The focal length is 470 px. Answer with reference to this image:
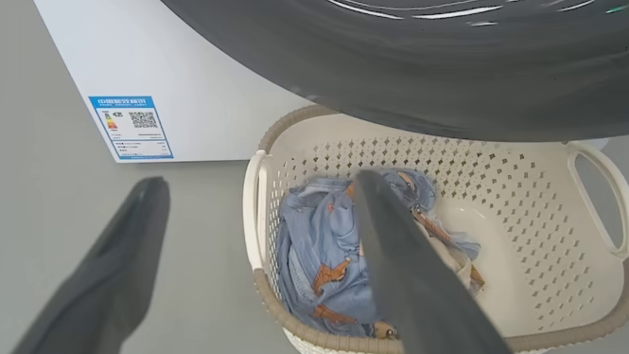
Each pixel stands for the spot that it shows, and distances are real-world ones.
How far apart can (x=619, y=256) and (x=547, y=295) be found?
9.3cm

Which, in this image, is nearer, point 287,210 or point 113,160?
point 287,210

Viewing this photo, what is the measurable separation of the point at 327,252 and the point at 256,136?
148 millimetres

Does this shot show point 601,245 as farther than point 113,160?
No

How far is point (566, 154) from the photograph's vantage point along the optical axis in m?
0.42

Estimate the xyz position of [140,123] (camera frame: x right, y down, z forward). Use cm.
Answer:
(-18.3, -5.3, 47.2)

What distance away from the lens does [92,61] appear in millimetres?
397

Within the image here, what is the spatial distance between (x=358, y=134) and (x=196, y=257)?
20.8 centimetres

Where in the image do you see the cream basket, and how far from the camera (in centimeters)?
(520, 220), 48.9 centimeters

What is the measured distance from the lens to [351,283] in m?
0.40

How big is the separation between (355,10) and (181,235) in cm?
30.4

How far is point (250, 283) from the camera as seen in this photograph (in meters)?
0.48

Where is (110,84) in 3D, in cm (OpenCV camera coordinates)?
(-19.5, -8.5, 42.3)

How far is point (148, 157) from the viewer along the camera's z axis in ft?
1.72

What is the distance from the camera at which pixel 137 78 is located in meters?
0.42

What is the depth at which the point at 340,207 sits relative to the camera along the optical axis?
42.6 centimetres

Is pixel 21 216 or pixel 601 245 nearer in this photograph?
pixel 601 245

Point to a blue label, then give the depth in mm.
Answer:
(131, 127), 475 mm

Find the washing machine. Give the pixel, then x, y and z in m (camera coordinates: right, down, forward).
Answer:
(96, 20), at (-0.182, -0.128, 0.361)

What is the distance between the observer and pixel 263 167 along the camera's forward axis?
15.93 inches
